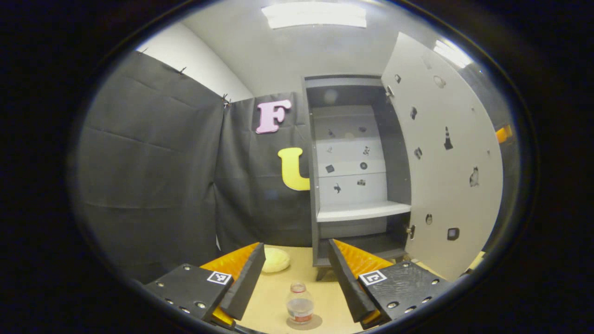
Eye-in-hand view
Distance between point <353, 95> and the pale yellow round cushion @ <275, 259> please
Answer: Best guess: 0.980 m.
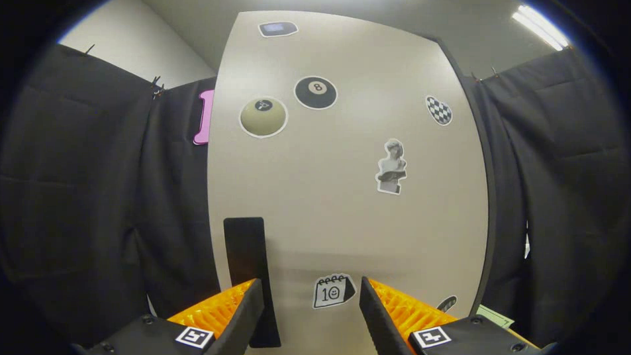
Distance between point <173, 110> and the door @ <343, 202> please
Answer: Best guess: 0.885 m.
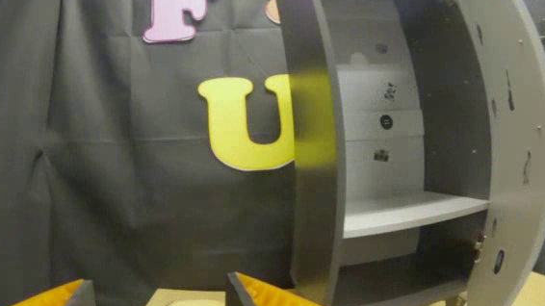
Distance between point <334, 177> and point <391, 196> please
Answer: Best guess: 0.392 m.
